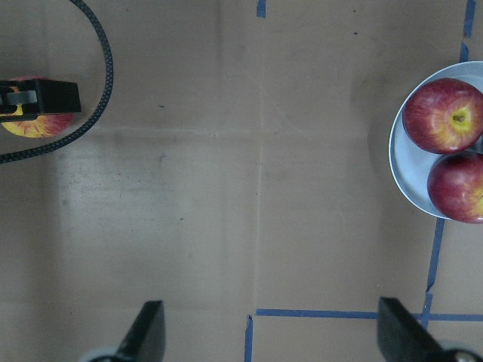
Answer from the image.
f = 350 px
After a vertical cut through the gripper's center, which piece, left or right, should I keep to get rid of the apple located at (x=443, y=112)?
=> left
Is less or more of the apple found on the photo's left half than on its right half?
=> less
